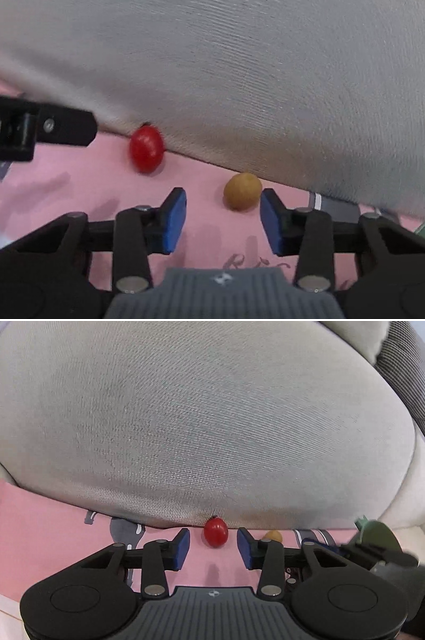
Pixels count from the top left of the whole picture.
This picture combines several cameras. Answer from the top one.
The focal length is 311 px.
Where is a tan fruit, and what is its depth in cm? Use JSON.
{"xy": [242, 191], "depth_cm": 19.2}
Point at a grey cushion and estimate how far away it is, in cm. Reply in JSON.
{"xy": [249, 9], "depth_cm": 19.6}
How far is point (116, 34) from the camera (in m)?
0.222
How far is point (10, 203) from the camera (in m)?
0.156
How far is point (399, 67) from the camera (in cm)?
19.3
